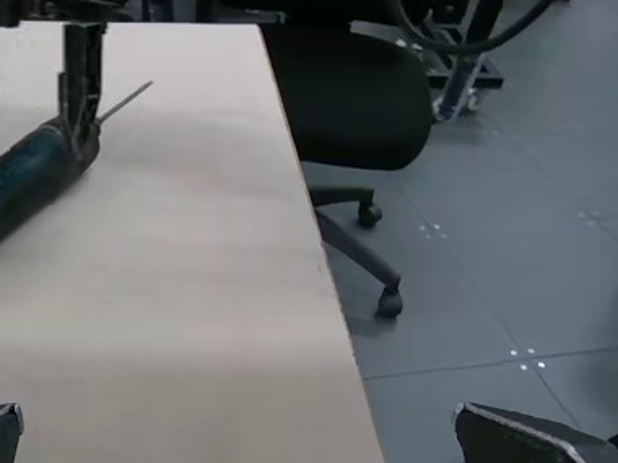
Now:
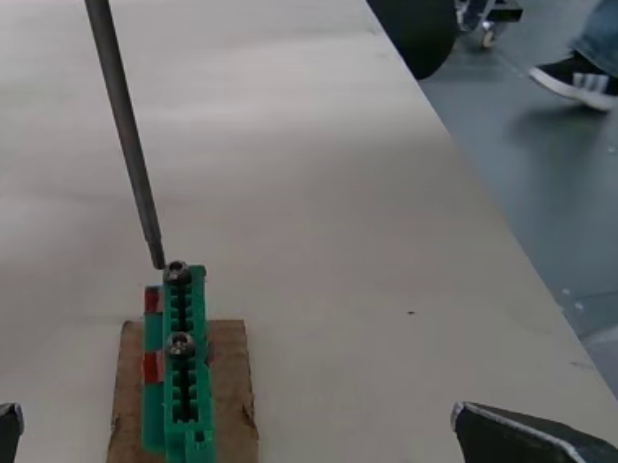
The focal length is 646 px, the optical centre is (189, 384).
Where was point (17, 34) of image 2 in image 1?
[80, 264]
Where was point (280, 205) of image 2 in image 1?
[247, 426]
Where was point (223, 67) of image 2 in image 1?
[218, 300]
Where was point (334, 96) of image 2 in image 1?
[288, 330]
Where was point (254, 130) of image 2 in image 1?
[235, 361]
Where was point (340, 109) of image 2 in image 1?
[291, 343]
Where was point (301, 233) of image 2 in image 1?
[258, 448]
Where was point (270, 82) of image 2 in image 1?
[248, 315]
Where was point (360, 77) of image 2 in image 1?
[307, 311]
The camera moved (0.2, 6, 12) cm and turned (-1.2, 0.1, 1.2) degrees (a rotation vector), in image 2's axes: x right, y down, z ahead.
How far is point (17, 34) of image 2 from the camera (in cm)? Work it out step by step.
Same point in image 1: (80, 264)
Lens distortion: small
Corrected for the turn = (80, 264) rotated by (1.2, -0.1, -1.2) degrees = (76, 252)
Parallax in y = 252 - 34 = 218 px
Pixels from centre = 252 - 384 = -132 px
Depth = (focal length * move down - pixels from centre * move ahead) / parallax = (646 * 6 - (-132) * 12) / 218 = (3876 - (-1584)) / 218 = 5460 / 218 = 25.0 cm
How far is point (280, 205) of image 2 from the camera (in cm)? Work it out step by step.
Same point in image 1: (247, 426)
Lens distortion: small
Corrected for the turn = (247, 426) rotated by (1.2, -0.1, -1.2) degrees = (247, 411)
Parallax in y = 411 - 205 = 206 px
Pixels from centre = 411 - 384 = 27 px
Depth = (focal length * move down - pixels from centre * move ahead) / parallax = (646 * 6 - 27 * 12) / 206 = (3876 - 324) / 206 = 3552 / 206 = 17.2 cm
